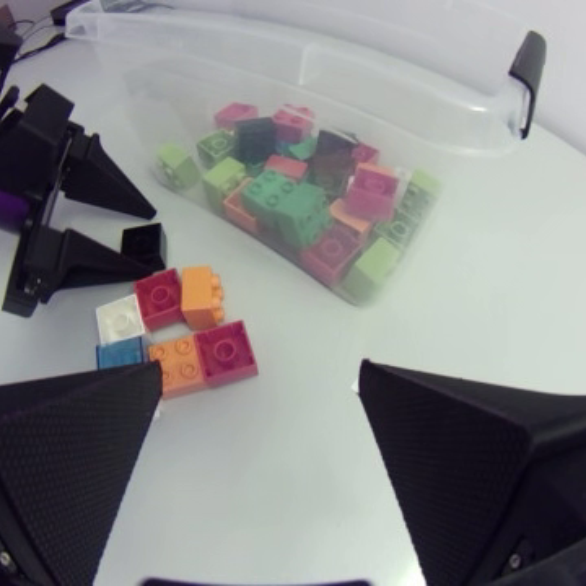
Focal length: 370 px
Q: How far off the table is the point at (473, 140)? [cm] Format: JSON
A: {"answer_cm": 16.9}
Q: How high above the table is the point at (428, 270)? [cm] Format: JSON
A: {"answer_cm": 0.0}
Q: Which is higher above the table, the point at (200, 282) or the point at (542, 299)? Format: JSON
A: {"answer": "point at (200, 282)"}
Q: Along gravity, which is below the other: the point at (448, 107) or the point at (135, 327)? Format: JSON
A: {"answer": "point at (135, 327)"}
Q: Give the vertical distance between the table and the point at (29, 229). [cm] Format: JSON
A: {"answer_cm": 9.0}
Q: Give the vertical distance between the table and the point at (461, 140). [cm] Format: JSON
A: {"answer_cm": 16.8}
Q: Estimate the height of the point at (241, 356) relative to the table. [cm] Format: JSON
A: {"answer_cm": 1.7}
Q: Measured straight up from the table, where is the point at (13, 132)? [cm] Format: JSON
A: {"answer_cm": 14.8}
